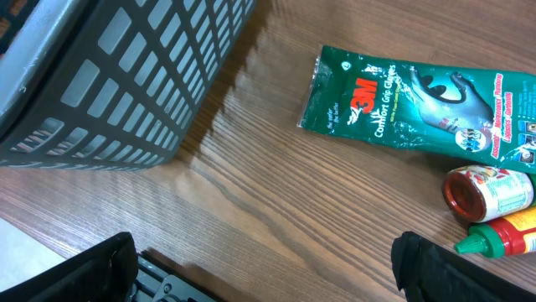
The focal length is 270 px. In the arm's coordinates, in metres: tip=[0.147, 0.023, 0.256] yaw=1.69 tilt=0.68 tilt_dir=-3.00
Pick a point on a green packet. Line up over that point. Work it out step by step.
Green packet: at (455, 111)
Spot straight below the gripper: (270, 223)
Gap right in the picture ≈ 0.233 m
Gap up in the picture ≈ 0.139 m
Picture right, in the arm's axes = (cos(yaw), sin(yaw)) = (cos(1.69), sin(1.69)) = (-0.119, 0.993)
Picture up, in the arm's axes = (-sin(yaw), cos(yaw)) = (-0.993, -0.119)
Move = gap right × picture right + gap up × picture up = 0.233 × (-0.119, 0.993) + 0.139 × (-0.993, -0.119) = (-0.166, 0.215) m
New position = tip + move = (0.147, 0.023) + (-0.166, 0.215) = (-0.019, 0.238) m
Distance to move = √((-0.166)² + 0.215²) = 0.272 m
Lined up already (within 0.02 m)? 0.272 ≥ 0.02, so no
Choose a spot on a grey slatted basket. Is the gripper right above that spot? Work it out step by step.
Grey slatted basket: at (105, 111)
Spot straight below the gripper: (270, 223)
Gap right in the picture ≈ -0.112 m
Gap up in the picture ≈ 0.077 m
Picture right, in the arm's axes = (cos(yaw), sin(yaw)) = (cos(1.69), sin(1.69)) = (-0.119, 0.993)
Picture up, in the arm's axes = (-sin(yaw), cos(yaw)) = (-0.993, -0.119)
Move = gap right × picture right + gap up × picture up = -0.112 × (-0.119, 0.993) + 0.077 × (-0.993, -0.119) = (-0.063, -0.120) m
New position = tip + move = (0.147, 0.023) + (-0.063, -0.120) = (0.084, -0.097) m
Distance to move = √((-0.063)² + (-0.120)²) = 0.136 m
Lined up (within 0.02 m)? 0.136 ≥ 0.02, so no
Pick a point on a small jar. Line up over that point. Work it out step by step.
Small jar: at (488, 192)
Spot straight below the gripper: (270, 223)
Gap right in the picture ≈ 0.242 m
Gap up in the picture ≈ 0.036 m
Picture right, in the arm's axes = (cos(yaw), sin(yaw)) = (cos(1.69), sin(1.69)) = (-0.119, 0.993)
Picture up, in the arm's axes = (-sin(yaw), cos(yaw)) = (-0.993, -0.119)
Move = gap right × picture right + gap up × picture up = 0.242 × (-0.119, 0.993) + 0.036 × (-0.993, -0.119) = (-0.065, 0.236) m
New position = tip + move = (0.147, 0.023) + (-0.065, 0.236) = (0.082, 0.259) m
Distance to move = √((-0.065)² + 0.236²) = 0.245 m
Lined up already (within 0.02 m)? 0.245 ≥ 0.02, so no
